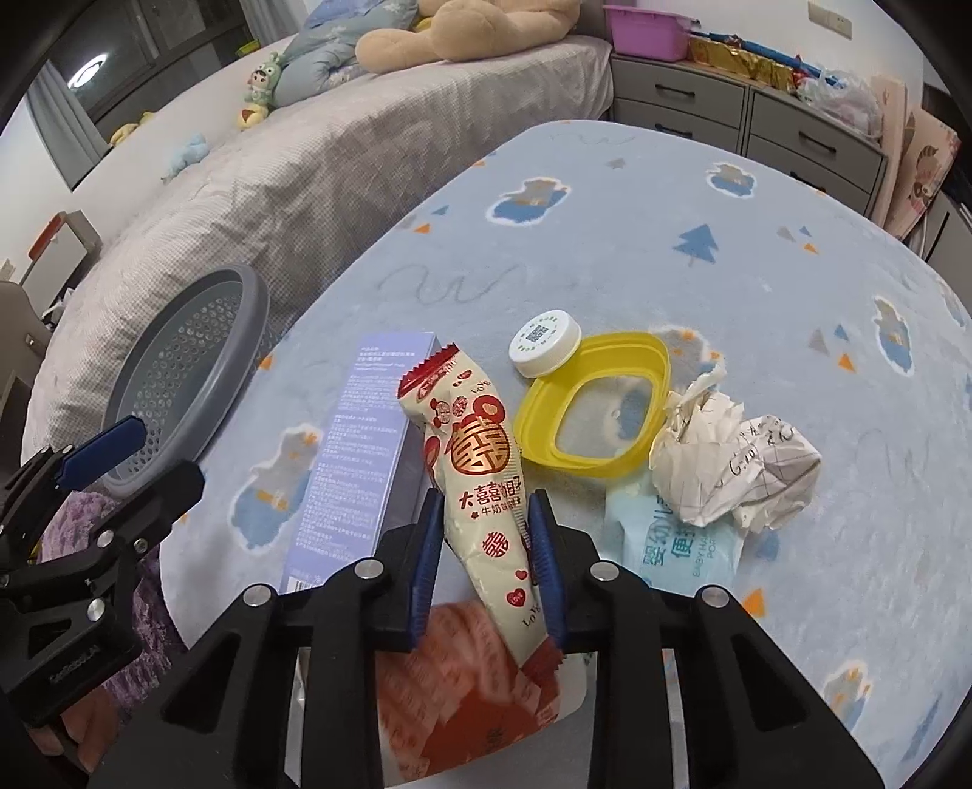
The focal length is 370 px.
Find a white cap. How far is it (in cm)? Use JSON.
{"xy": [544, 340], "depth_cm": 18.1}
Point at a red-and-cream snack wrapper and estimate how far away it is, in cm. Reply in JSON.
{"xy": [480, 450], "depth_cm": 11.5}
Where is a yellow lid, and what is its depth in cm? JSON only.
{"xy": [657, 377], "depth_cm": 14.4}
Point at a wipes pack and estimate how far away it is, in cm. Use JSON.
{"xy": [675, 541], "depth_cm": 11.3}
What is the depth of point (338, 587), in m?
0.069
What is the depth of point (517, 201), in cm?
29.1
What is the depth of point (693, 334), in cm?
19.4
